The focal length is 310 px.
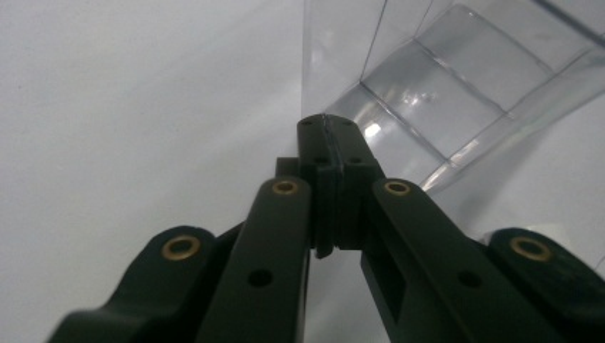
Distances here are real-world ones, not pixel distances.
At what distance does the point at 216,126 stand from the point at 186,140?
0.015 metres

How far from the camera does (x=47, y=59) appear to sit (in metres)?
0.155

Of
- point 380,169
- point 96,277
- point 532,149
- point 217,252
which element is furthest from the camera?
point 532,149

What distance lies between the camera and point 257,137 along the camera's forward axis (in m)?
0.143

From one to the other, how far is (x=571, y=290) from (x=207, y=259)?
6.7 cm

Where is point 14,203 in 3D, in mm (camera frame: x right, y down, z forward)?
(-121, 13, 129)

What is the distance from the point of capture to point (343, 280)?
0.122 meters

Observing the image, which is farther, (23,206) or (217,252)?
(23,206)

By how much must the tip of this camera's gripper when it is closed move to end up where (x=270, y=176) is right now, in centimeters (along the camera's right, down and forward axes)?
(-1.9, 0.7, 2.9)

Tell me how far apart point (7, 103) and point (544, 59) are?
0.270m

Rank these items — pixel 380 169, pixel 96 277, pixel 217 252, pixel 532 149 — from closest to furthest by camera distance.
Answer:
1. pixel 217 252
2. pixel 380 169
3. pixel 96 277
4. pixel 532 149

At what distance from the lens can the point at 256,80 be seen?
15.4 centimetres

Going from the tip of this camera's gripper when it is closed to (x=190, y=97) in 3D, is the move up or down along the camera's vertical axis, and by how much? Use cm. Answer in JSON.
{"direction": "up", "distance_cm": 3.1}

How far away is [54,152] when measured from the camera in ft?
0.452

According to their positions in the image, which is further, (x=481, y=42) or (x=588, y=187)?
(x=481, y=42)

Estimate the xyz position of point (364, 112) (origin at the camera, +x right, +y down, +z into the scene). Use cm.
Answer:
(3.0, -2.8, 14.8)

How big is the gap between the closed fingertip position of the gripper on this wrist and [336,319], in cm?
6.2

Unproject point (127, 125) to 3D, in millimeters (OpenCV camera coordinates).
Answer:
(-82, -22, 144)

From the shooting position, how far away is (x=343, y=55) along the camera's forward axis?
0.526 ft

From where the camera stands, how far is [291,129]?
0.145m

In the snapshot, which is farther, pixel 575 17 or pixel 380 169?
pixel 575 17

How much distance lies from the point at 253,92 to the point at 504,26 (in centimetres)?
14.3

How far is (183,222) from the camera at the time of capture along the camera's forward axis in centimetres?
12.9

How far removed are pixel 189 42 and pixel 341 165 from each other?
0.120m

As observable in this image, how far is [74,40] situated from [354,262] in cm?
17.8

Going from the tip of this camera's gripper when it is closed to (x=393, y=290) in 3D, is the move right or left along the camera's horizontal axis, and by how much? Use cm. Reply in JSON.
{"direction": "right", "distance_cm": 1.7}

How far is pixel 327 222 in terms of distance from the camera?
0.089 metres
